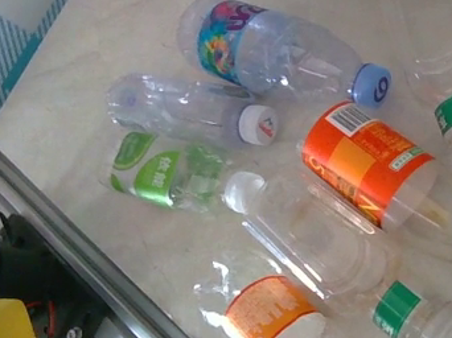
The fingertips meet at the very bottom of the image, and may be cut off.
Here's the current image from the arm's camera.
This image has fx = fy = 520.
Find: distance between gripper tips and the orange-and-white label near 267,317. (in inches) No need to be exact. 10 in
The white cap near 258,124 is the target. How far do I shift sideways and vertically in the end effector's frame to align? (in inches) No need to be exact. left 1 in; down 4 in
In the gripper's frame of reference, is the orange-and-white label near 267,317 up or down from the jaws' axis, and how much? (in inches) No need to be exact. down 7 in
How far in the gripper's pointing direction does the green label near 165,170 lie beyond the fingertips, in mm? 297 mm
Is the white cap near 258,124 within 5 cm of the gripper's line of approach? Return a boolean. false
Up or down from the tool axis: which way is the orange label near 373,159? down
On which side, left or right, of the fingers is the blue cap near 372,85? right
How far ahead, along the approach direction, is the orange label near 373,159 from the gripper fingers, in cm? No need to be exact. 22 cm
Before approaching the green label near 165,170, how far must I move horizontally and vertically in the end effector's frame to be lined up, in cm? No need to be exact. left 10 cm; down 15 cm
